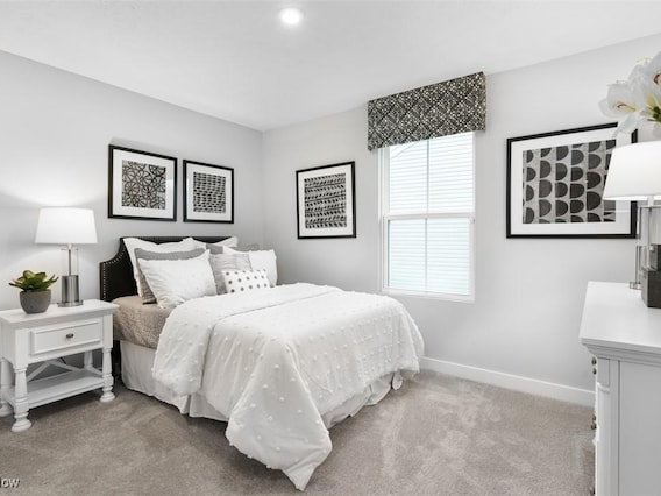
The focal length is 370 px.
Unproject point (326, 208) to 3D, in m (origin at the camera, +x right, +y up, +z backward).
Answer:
(-0.05, 0.42, -3.96)

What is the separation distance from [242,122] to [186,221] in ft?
4.37

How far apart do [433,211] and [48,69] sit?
3.29 meters

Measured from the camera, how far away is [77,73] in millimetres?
2920

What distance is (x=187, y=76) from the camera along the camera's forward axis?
2.95m

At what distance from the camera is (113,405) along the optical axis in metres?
2.58

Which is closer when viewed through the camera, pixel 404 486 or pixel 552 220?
pixel 404 486

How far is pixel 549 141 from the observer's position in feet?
8.92

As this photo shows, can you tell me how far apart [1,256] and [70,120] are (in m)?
1.15

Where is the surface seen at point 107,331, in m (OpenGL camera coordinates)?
(-1.64, -0.61, -2.68)

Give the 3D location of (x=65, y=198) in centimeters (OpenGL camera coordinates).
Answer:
(-210, 39, -288)

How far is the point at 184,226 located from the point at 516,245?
3.07m

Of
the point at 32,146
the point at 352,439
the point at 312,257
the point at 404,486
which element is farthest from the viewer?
the point at 312,257

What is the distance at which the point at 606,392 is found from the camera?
969 millimetres

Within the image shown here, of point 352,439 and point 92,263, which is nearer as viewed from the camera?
point 352,439

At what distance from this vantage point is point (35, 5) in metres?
2.05

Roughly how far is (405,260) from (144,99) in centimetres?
286

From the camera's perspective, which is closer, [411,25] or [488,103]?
[411,25]

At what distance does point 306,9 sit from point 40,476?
2.83m

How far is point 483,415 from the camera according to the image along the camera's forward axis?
8.05 feet

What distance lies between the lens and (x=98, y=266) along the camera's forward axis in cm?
307

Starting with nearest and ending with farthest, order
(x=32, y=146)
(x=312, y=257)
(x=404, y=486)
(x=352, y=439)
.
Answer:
(x=404, y=486) → (x=352, y=439) → (x=32, y=146) → (x=312, y=257)

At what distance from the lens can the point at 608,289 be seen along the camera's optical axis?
1990 millimetres
